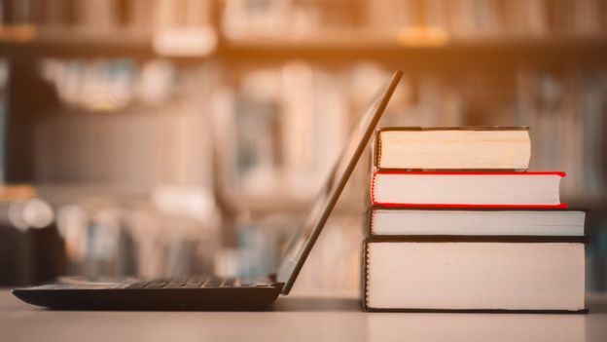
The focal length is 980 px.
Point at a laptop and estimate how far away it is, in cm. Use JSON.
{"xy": [211, 284], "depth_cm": 87.2}
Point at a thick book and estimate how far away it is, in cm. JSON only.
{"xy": [474, 275], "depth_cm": 82.3}
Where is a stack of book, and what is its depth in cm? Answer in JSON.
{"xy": [468, 226], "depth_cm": 82.5}
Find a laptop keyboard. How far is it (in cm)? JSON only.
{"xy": [196, 284], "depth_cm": 87.0}
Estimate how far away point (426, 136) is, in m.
0.838
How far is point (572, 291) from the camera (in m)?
0.825
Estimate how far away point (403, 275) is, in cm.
82.5
